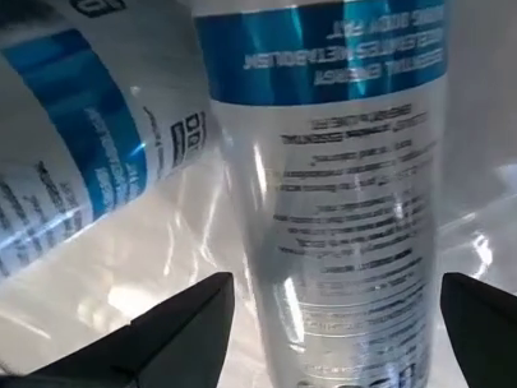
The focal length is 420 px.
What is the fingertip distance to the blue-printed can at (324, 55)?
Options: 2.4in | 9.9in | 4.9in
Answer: 2.4in
